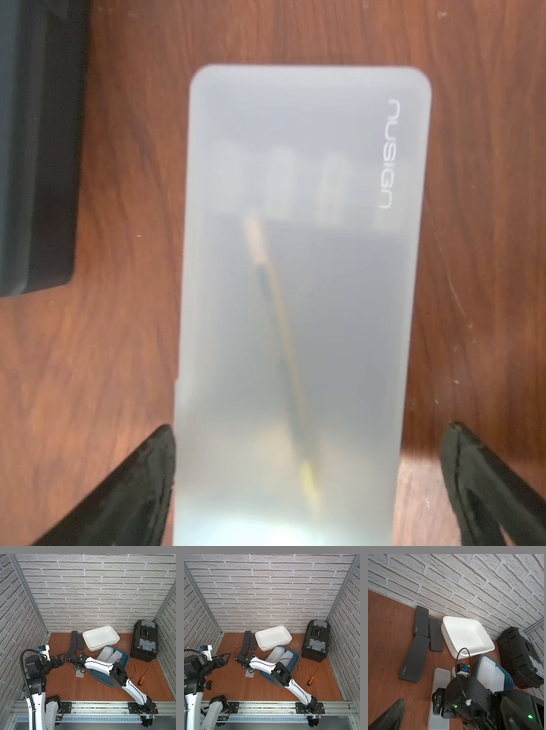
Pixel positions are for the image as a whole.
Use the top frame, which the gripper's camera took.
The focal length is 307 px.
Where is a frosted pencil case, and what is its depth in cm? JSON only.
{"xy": [301, 283], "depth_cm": 10.9}
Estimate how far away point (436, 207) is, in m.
0.110
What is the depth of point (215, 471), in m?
0.116
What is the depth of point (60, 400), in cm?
13.0
